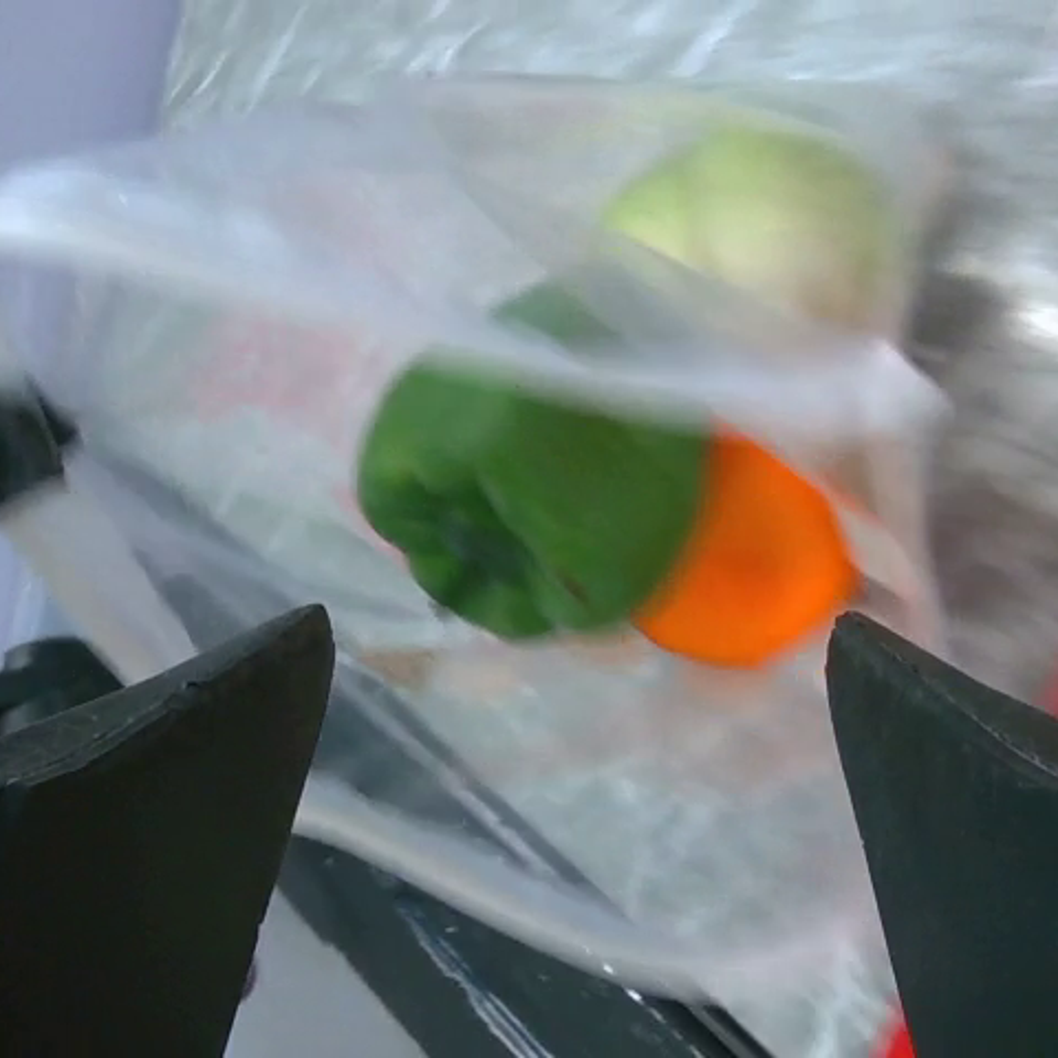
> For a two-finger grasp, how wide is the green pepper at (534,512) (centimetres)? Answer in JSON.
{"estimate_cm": 7.6}
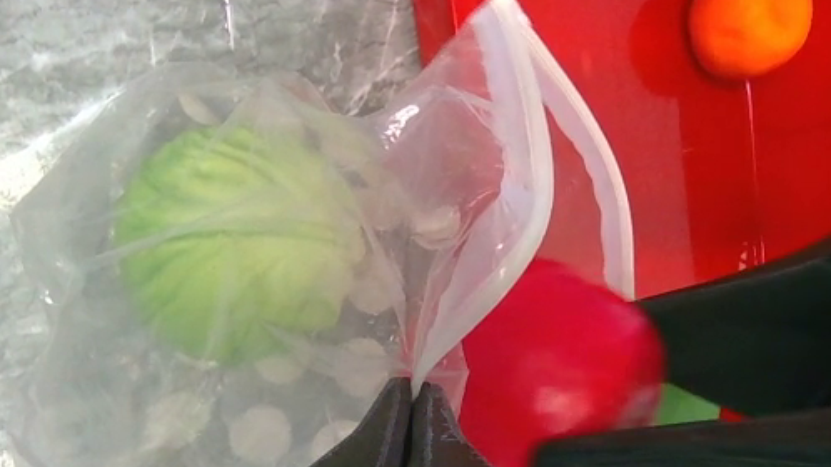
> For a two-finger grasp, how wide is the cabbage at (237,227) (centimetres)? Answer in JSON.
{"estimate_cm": 10.3}
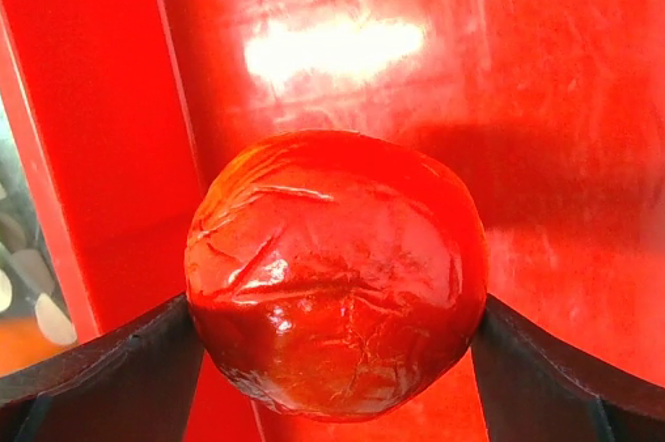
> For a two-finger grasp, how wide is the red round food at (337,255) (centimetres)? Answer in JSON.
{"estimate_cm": 7.1}
